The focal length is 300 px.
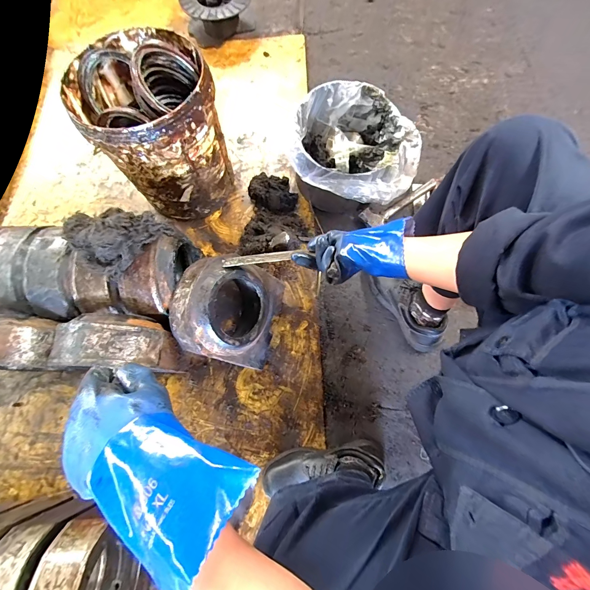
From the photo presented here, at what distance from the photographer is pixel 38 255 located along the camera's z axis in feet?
2.01

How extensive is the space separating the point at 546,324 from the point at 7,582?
0.84 m

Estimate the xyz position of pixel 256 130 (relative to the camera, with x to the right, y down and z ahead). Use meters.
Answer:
(-0.146, -0.621, 1.127)

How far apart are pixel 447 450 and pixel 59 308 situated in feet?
2.44

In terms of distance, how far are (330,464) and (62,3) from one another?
6.305ft

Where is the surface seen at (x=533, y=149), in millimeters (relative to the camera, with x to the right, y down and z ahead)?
(303, -186, 380)

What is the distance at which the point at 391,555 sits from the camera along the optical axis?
0.30m

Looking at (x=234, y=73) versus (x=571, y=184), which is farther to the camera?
(x=234, y=73)

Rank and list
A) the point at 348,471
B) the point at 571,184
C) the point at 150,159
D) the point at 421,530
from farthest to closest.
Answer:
the point at 150,159 → the point at 348,471 → the point at 571,184 → the point at 421,530

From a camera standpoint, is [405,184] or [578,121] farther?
[578,121]

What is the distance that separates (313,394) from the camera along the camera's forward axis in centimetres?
75.2

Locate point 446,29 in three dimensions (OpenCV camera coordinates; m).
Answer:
(0.645, -1.133, 1.273)

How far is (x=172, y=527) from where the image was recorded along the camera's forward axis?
217mm

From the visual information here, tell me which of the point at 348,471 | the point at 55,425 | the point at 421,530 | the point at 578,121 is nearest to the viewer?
the point at 421,530

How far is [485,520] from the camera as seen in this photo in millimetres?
222

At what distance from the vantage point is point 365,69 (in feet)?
3.82

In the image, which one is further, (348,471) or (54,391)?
(54,391)

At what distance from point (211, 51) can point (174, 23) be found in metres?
0.21

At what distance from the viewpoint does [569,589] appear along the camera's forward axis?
15.9 centimetres

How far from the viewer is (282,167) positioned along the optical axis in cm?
98.2

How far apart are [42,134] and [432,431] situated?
4.632ft

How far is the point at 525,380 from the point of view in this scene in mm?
270

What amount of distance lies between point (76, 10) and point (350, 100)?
1.24 meters
